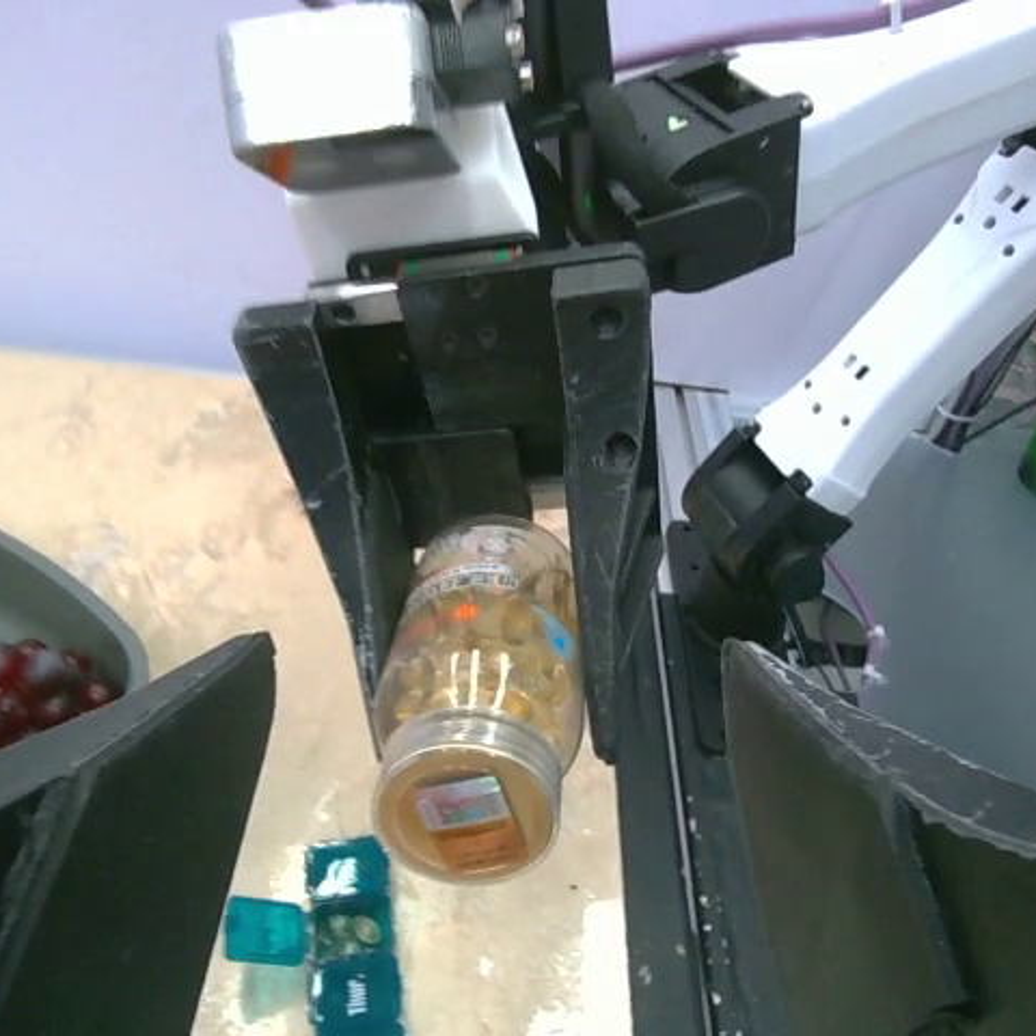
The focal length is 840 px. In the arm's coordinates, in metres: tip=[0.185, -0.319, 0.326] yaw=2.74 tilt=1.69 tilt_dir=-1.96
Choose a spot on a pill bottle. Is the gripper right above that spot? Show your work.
Pill bottle: pixel (478, 696)
Going straight down, the gripper lands at: (487, 758)
Offset right in the image ≈ -0.003 m
Offset up in the image ≈ 0.016 m
Image right, in the arm's axes = (cos(yaw), sin(yaw)) = (cos(2.74), sin(2.74)) = (-0.920, 0.391)
Image up, in the arm's axes = (-sin(yaw), cos(yaw)) = (-0.391, -0.920)
Move = offset right × image right + offset up × image up = -0.003 × (-0.920, 0.391) + 0.016 × (-0.391, -0.920) = (-0.003, -0.016) m
Goal = tip + move = (0.185, -0.319) + (-0.003, -0.016) = (0.182, -0.335) m
Distance to move = √((-0.003)² + (-0.016)²) = 0.016 m
Lined up (within 0.02 m)? 0.016 < 0.02, so yes
